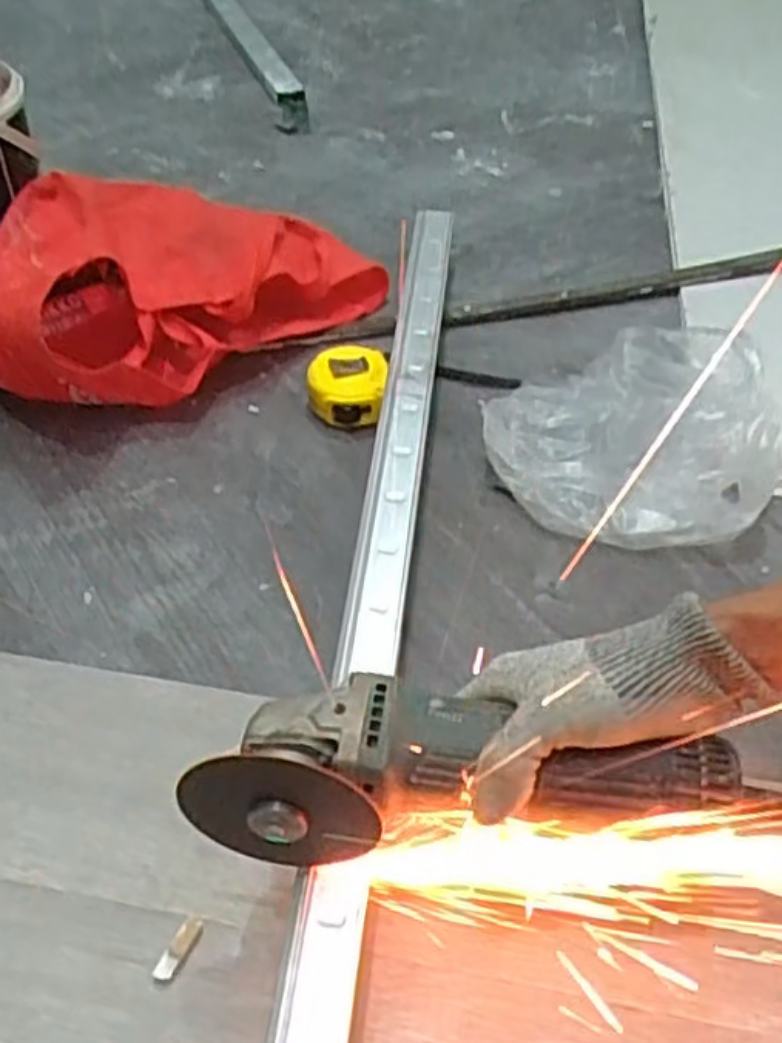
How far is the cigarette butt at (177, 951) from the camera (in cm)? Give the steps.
Endpoints: (198, 918), (156, 983)
Physical span ≈ 4.3 cm
Apparent span = √((198 − 156)² + (983 − 918)²) = 77 px
Focal length ≈ 940 px
Distance from the camera = focal length × physical span ÷ apparent span = 940 × 4.3 ÷ 77 = 52.5 cm
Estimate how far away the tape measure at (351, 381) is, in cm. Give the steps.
Endpoints: (346, 343), (347, 430)
Physical span ≈ 7.6 cm
Apparent span = √((347 − 346)² + (430 − 343)²) = 87 px
Distance from the camera = focal length × physical span ÷ apparent span = 940 × 7.6 ÷ 87 = 82.1 cm
